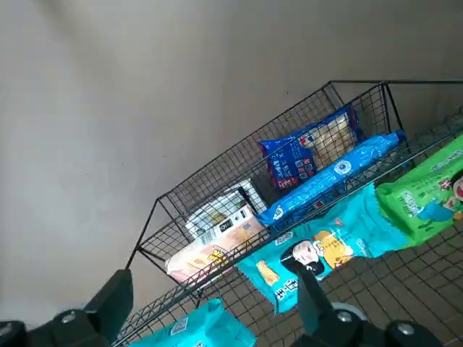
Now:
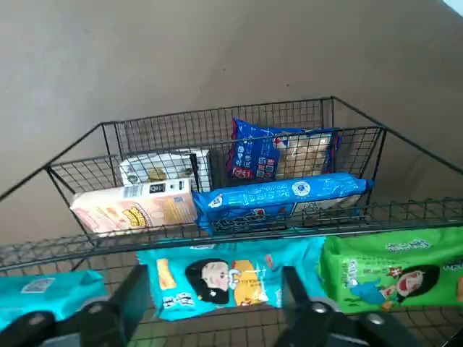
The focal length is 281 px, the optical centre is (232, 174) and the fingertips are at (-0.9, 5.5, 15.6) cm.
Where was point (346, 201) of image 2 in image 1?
[388, 158]
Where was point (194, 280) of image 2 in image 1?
[290, 264]
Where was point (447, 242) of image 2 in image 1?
out of view
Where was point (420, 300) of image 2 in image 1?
out of view
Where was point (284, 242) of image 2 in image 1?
[343, 204]
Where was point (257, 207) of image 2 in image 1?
[314, 201]
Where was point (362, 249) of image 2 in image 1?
[410, 181]
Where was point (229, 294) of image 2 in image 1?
[322, 262]
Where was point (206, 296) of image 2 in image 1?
[305, 272]
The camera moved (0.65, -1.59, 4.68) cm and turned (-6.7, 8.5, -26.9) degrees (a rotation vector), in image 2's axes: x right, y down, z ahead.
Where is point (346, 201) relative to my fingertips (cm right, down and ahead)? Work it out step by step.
Same point in image 1: (388, 158)
Lens distortion: small
With the camera's turn undone = (388, 158) rotated by (6.7, -8.5, 26.9) degrees = (337, 187)
Parallax in y = 187 - 201 = -14 px
Pixels from centre = 187 - 174 = 13 px
Depth = (focal length * move down - pixels from centre * move ahead) / parallax = (281 * (-1.59) - 13 * 4.68) / (-14) = (-446.79 - 60.84) / (-14) = -507.63 / (-14) = 36.3 cm
Right of the camera ~ 14.9 cm
Down from the camera ~ 3.5 cm
Offset = (right, down, depth) - fingertips = (14.9, 3.5, 36.3) - (-0.9, 5.5, 15.6) = (15.8, -2.0, 20.7) cm
Between the fingers? no
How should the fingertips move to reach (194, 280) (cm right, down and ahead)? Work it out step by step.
Same point in image 1: (290, 264)
Lens distortion: small
With the camera's turn undone = (290, 264) rotated by (6.7, -8.5, 26.9) degrees = (210, 236)
Parallax in y = 236 - 280 = -44 px
Pixels from centre = 236 - 174 = 62 px
Depth = (focal length * move down - pixels from centre * move ahead) / parallax = (281 * (-1.59) - 62 * 4.68) / (-44) = (-446.79 - 290.16) / (-44) = -736.95 / (-44) = 16.7 cm
Right of the camera = (x - centre x) * depth / focal length = (194 - 232) * 16.7 / 281 = -2.3 cm
Down from the camera = (y - centre y) * depth / focal length = (280 - 174) * 16.7 / 281 = 6.3 cm
Offset = (right, down, depth) - fingertips = (-2.3, 6.3, 16.7) - (-0.9, 5.5, 15.6) = (-1.4, 0.8, 1.1) cm
Between the fingers? maybe
